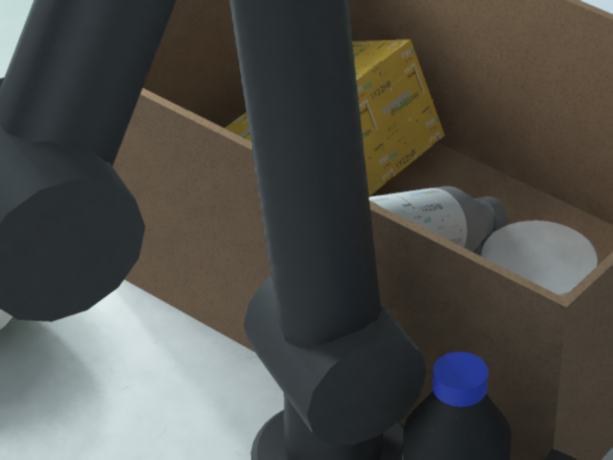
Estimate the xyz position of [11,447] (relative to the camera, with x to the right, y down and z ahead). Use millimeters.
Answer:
(-186, 137, 1421)

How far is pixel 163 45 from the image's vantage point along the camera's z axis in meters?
1.51

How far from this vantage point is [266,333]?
1304 mm

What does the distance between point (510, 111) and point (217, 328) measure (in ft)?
0.87

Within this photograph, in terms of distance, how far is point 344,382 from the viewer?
1.27 meters

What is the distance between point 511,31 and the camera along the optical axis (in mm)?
1546

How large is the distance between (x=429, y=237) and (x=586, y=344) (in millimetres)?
111

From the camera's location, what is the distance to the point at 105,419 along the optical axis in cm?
144.0

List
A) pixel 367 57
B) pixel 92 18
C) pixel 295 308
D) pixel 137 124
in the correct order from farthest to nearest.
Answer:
pixel 367 57, pixel 137 124, pixel 295 308, pixel 92 18

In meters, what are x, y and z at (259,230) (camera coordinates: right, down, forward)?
(-0.030, 0.000, 1.415)

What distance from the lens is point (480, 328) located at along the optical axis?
132.4 cm

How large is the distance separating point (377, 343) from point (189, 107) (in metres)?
0.36

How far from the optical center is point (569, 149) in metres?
1.57

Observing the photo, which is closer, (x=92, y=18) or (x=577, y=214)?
(x=92, y=18)

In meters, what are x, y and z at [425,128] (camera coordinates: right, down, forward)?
(0.085, -0.072, 1.599)

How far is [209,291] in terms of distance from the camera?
1485mm

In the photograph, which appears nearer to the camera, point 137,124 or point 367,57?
point 137,124

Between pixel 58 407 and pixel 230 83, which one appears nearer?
pixel 58 407

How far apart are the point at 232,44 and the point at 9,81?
1.933 ft

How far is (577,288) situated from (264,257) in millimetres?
233

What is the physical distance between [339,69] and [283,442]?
310mm

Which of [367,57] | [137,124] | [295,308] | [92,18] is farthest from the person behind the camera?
[367,57]

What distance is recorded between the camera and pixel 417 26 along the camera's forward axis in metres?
1.60
